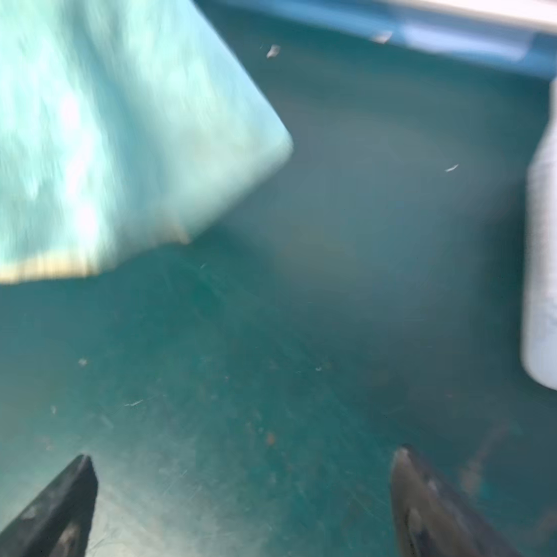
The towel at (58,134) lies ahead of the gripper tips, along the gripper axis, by 91 millimeters.
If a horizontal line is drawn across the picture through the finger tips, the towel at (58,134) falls above it.
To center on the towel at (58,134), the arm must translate left.
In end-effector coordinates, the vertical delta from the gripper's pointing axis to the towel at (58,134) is 74 millimeters up.
